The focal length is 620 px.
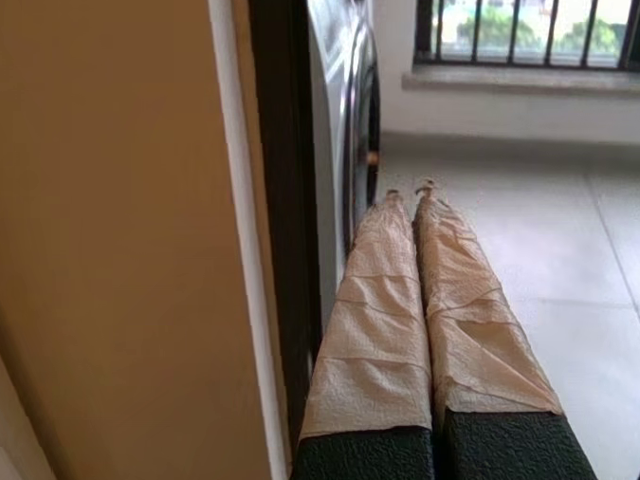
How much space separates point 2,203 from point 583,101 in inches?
75.28

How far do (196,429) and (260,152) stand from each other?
1.173ft

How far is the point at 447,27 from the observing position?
2.137 m

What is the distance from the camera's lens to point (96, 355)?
2.307 ft

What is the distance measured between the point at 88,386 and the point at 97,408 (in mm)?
37

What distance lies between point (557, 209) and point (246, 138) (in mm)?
1558

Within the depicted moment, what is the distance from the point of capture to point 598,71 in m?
2.072

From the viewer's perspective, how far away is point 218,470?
79.2 centimetres

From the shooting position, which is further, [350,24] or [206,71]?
[350,24]

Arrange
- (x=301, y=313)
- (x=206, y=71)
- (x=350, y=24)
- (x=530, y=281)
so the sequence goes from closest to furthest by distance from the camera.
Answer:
(x=206, y=71) → (x=301, y=313) → (x=350, y=24) → (x=530, y=281)

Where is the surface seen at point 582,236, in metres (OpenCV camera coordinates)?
(0.782, -0.011, 1.789)

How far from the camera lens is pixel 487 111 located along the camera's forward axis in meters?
2.115

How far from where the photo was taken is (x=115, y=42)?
0.510 metres

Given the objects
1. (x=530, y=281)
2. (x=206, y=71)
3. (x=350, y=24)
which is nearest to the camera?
(x=206, y=71)

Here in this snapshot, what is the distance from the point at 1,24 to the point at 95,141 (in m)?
0.115

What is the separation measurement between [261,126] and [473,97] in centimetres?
166.0

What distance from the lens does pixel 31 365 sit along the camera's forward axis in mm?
727

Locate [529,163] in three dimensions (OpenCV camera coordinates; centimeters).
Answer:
(73.7, -26.9, 212.9)

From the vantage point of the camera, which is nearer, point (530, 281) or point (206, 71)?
point (206, 71)

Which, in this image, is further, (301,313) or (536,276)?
(536,276)

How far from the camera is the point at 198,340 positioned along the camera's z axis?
0.667m

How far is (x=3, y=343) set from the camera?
71.2 centimetres

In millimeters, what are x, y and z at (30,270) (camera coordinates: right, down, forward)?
(-294, 31, 646)
